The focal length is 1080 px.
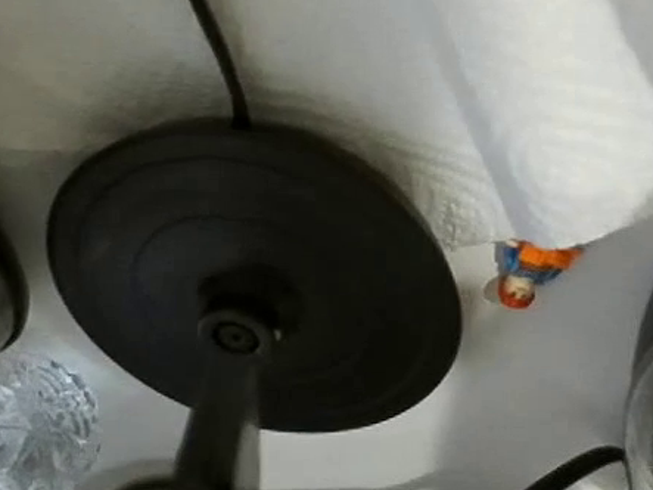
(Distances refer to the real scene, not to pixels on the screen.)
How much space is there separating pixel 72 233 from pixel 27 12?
7.7 cm

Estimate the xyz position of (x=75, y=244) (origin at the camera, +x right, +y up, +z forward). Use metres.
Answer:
(-0.084, 0.000, 0.367)

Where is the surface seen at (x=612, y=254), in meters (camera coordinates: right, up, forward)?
(0.089, -0.003, 0.335)

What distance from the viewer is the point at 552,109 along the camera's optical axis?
28.5cm

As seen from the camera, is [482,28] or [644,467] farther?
[644,467]

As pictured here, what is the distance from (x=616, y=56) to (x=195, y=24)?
0.119 metres

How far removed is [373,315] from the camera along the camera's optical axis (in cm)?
35.5

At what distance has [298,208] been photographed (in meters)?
0.336

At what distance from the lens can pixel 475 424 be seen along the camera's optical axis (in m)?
0.408

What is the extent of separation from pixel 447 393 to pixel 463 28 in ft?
0.536

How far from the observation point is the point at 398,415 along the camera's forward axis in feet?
1.365

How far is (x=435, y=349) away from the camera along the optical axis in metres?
0.361

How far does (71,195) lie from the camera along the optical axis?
0.355m

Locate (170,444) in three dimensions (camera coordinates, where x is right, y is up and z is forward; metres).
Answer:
(-0.067, -0.085, 0.461)

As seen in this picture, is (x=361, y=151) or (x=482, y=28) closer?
(x=482, y=28)

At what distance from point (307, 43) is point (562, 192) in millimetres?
83

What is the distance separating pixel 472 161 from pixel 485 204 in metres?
0.017

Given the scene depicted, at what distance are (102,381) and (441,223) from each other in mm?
169

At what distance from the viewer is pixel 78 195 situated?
35.4cm

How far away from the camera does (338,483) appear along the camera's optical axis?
458mm
